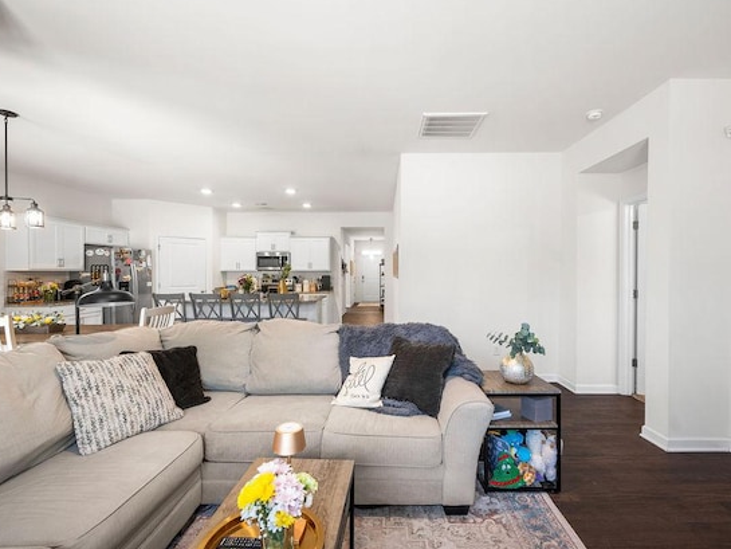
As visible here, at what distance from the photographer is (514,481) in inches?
85.3

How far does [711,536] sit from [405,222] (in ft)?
11.2

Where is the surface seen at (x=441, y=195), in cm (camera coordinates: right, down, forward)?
(89, -91, 429)

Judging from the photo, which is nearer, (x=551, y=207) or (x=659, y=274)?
(x=659, y=274)

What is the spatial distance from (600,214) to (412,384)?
3.08 metres

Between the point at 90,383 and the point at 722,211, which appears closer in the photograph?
the point at 90,383

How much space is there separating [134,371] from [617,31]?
3316mm

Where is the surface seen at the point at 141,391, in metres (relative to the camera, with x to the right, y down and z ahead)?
(-1.18, 0.62, 2.08)

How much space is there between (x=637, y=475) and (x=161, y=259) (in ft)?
24.3

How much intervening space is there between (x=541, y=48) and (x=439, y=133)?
143 centimetres

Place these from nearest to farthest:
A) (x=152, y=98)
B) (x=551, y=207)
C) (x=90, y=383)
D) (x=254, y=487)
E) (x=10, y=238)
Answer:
1. (x=254, y=487)
2. (x=90, y=383)
3. (x=152, y=98)
4. (x=551, y=207)
5. (x=10, y=238)

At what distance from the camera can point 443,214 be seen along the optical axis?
429cm

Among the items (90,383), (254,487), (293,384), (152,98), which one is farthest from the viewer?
(152,98)

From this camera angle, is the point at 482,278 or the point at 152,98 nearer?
the point at 152,98

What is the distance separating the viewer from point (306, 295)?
615cm

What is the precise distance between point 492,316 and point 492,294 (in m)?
0.25

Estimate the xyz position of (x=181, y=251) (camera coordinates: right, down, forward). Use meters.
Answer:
(-3.44, -0.43, 7.34)

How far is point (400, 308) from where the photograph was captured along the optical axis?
14.5ft

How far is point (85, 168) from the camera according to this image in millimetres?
5111

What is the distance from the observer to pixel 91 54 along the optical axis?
2.50 meters

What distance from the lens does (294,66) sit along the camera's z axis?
2565mm

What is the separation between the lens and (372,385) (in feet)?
7.61

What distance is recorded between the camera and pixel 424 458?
1.95 metres
